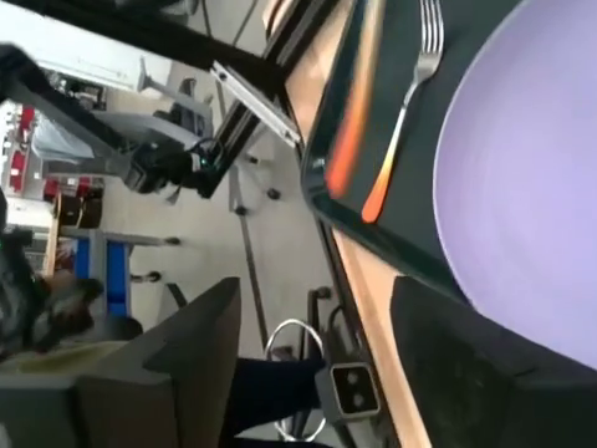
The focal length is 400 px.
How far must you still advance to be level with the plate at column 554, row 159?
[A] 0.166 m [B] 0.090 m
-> [A] 0.166 m
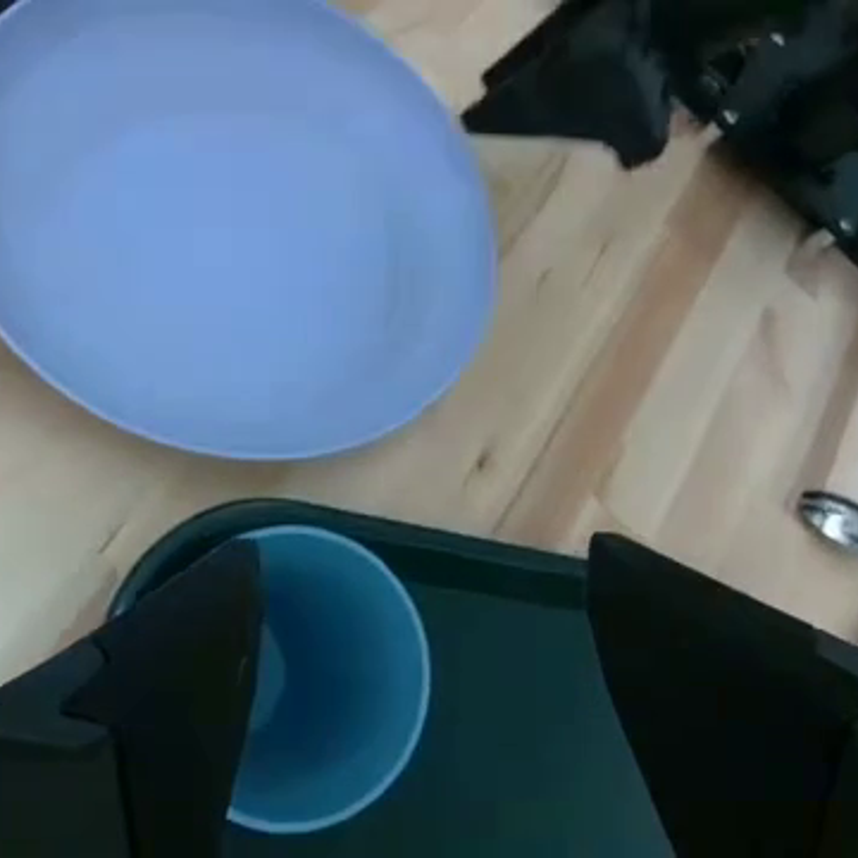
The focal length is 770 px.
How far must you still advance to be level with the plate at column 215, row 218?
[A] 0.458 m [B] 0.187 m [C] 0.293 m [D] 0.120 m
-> [C] 0.293 m
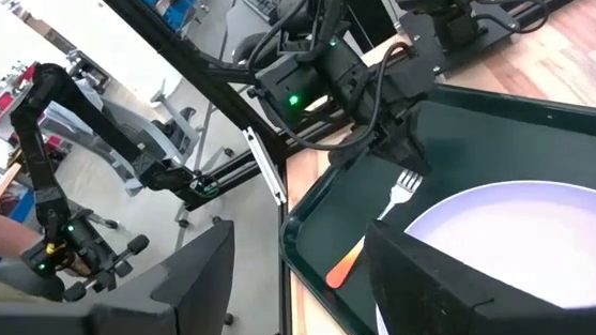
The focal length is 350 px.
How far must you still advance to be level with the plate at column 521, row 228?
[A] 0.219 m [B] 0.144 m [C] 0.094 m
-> [A] 0.219 m
